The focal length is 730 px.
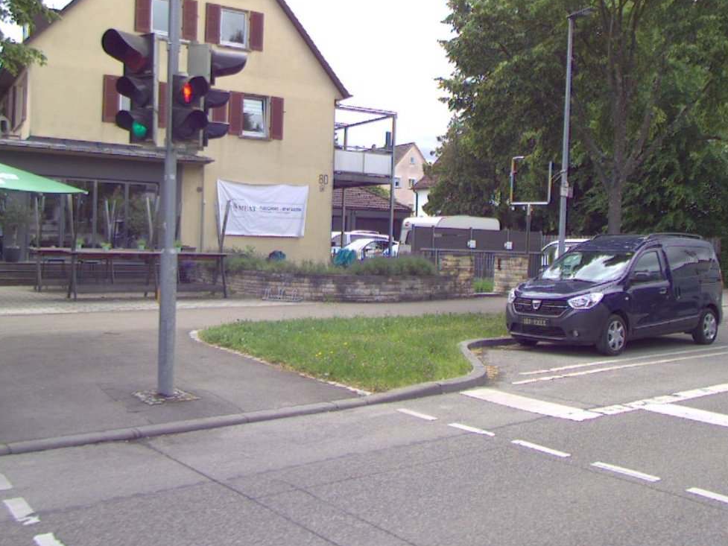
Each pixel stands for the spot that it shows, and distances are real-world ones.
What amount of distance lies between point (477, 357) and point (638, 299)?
3.13m

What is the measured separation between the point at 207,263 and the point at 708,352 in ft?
41.0

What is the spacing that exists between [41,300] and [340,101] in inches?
570

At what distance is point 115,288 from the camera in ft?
55.7

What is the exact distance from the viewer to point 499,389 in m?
7.99

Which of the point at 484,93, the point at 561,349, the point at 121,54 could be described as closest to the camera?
the point at 121,54

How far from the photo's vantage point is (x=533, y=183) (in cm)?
3628

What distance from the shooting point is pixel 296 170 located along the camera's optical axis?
81.2 ft

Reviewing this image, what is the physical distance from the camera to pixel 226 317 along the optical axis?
11786 mm

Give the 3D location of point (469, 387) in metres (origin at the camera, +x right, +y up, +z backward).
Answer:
(1.10, -1.17, -7.98)

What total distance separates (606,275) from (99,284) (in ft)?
33.4

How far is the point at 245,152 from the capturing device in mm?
23672

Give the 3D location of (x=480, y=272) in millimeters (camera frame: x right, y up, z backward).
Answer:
(3474, 28, -22619)

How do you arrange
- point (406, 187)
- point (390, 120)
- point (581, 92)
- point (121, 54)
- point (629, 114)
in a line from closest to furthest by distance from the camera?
point (121, 54) < point (581, 92) < point (629, 114) < point (390, 120) < point (406, 187)

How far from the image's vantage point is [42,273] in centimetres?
1750

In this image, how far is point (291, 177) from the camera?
24.7 meters

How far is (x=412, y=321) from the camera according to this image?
12.8 meters

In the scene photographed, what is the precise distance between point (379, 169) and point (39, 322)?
697 inches

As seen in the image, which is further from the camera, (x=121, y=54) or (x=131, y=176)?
(x=131, y=176)

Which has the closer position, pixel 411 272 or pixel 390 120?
pixel 411 272

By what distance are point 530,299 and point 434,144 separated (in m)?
33.2

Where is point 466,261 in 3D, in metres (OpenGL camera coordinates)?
(2.66, 0.32, -19.79)

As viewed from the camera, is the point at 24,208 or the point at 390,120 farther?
the point at 390,120
